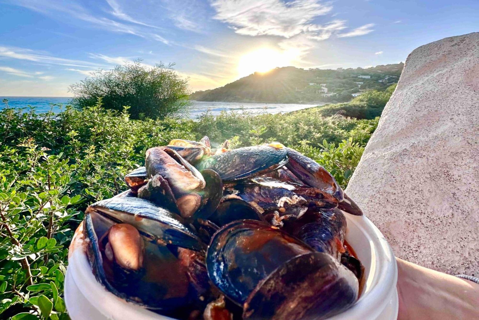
(1) Where along the depth axis is the open mussel shell located at (149,221), counting from the camera (metres)? Answer in a sentence.
Solution: From the look of it, the open mussel shell located at (149,221) is 0.152 m from the camera.
(2) What is the direct line distance between the open mussel shell located at (149,221) and point (228,244) (metres)? Answer in a sentence.
Solution: distance from the open mussel shell located at (149,221) to point (228,244) is roughly 0.039 m
(3) Roughly how far is point (94,220) from point (207,213) in the actual scene (metres)? Answer in a sentence.
Solution: The real-world distance between point (94,220) and point (207,213) is approximately 0.058 m.
(4) Say the depth of point (207,213). (in metres) Tell me briefly.
Solution: The photo places point (207,213) at a depth of 0.172 m.
(5) What's the z-distance of point (109,216) from the camera (metres)? Tell me briefly.
Solution: The depth of point (109,216) is 0.162 m.
(6) What's the camera's distance to point (94,220) (metres)? Tell me briefly.
Solution: Measured from the camera, point (94,220) is 0.162 m away.
(7) Estimate the camera's range to point (228,244). (in metres) Tell me briefly.
Solution: Point (228,244) is at a depth of 0.148 m.
